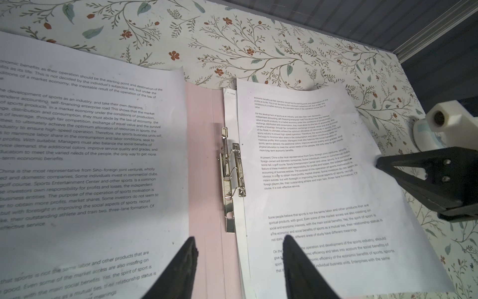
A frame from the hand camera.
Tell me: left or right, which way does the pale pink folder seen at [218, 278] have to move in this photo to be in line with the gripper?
right
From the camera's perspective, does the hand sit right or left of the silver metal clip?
right
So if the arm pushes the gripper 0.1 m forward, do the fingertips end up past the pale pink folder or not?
yes
